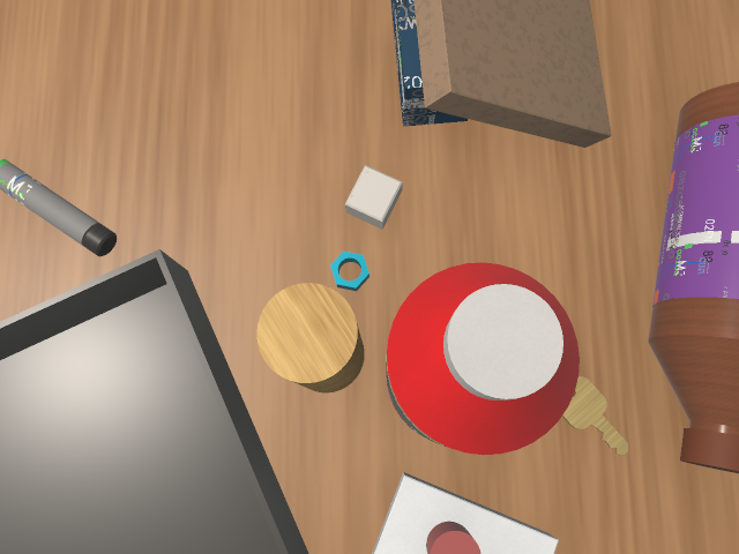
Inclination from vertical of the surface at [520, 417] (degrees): 32
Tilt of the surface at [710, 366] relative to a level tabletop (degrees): 51
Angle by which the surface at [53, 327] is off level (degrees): 90
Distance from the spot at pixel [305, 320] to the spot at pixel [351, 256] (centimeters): 8
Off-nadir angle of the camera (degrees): 12
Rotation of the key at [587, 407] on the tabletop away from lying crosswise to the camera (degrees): 50
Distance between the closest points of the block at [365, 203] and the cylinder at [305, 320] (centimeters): 5
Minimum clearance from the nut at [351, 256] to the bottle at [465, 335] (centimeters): 3
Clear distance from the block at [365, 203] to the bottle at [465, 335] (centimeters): 5
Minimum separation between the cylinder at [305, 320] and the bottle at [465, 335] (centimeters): 1
